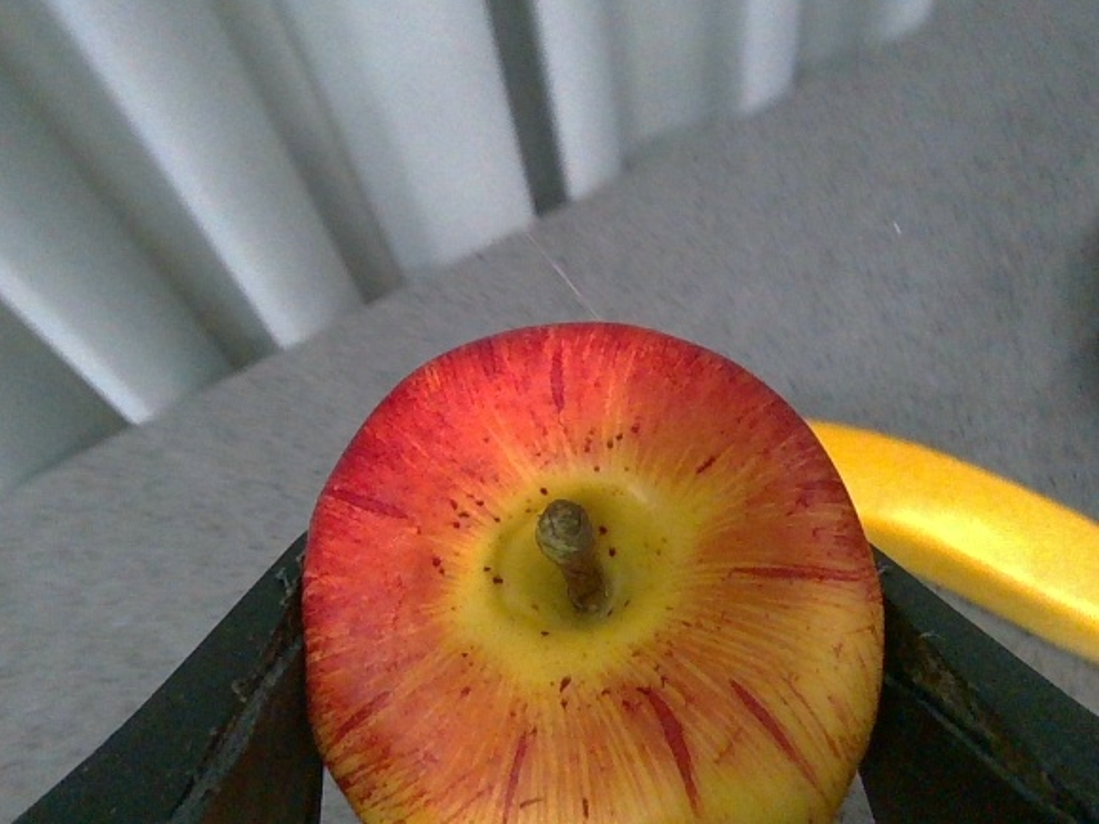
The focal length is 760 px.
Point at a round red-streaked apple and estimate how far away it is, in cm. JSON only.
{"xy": [691, 682], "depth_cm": 6.8}
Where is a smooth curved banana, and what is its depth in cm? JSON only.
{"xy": [970, 530], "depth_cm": 23.4}
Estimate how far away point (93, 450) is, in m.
0.383
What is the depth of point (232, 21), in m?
0.304
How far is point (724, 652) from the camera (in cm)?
6.9
